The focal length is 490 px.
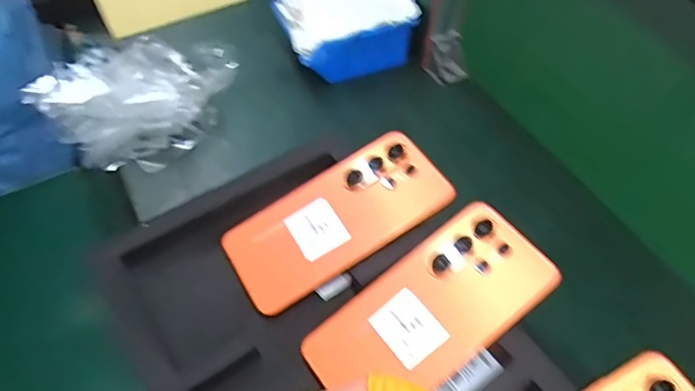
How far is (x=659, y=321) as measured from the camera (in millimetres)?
425

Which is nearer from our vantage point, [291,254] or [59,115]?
[291,254]

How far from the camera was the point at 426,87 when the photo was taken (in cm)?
55.6

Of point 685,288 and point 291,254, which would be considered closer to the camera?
point 291,254

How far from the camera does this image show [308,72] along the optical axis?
550mm

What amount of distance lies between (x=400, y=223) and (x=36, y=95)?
1.347ft

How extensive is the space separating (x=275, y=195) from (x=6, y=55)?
55.7 cm

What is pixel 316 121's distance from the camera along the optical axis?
21.96 inches

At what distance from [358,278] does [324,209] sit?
6.3 cm

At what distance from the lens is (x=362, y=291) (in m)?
0.35

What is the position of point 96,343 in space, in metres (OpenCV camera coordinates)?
(-0.327, 0.194, 0.645)

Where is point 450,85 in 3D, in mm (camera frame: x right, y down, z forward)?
(115, -123, 555)

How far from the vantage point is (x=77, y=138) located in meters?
0.49

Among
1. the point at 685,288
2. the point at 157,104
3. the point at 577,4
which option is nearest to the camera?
the point at 685,288

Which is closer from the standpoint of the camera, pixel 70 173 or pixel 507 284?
pixel 507 284

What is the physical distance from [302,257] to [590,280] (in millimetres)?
276

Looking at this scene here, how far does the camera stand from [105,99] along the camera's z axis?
493mm

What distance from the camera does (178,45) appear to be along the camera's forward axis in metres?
0.60

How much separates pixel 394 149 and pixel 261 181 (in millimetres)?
111

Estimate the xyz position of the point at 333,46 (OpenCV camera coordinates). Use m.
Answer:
(-0.014, -0.155, 0.514)

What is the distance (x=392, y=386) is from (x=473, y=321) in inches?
4.88

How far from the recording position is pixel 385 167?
0.39m

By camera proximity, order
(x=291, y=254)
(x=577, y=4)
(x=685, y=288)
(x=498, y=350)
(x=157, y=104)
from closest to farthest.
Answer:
1. (x=498, y=350)
2. (x=291, y=254)
3. (x=685, y=288)
4. (x=157, y=104)
5. (x=577, y=4)
